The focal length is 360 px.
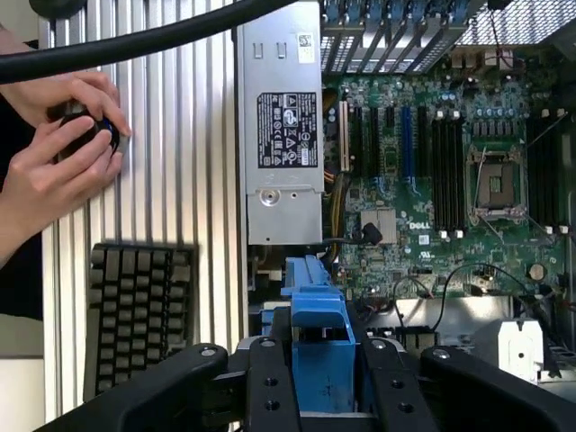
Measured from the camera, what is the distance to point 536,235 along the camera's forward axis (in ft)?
1.501

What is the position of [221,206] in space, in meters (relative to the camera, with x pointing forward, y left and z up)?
(0.466, 0.086, 0.017)

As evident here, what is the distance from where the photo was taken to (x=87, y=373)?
428mm

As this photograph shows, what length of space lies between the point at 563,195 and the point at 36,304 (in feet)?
2.929

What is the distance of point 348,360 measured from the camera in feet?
0.369

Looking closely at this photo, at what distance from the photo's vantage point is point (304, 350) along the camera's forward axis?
0.114 metres

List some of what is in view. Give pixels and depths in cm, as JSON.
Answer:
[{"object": "keyboard", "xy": [139, 311], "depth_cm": 42.9}, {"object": "blue carrier", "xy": [317, 332], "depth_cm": 12.1}]

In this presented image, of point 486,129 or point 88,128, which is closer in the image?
point 88,128

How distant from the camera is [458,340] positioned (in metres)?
0.462

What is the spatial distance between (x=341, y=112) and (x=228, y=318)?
29.9 centimetres

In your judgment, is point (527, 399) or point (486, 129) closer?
point (527, 399)

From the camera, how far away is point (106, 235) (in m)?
0.461

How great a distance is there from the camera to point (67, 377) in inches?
18.05

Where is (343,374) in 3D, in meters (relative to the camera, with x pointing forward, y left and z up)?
(0.113, -0.018, -0.050)

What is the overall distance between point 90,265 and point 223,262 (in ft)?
0.576

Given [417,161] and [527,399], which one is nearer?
[527,399]

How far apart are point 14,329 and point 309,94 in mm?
755

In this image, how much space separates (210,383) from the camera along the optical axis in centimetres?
9.6
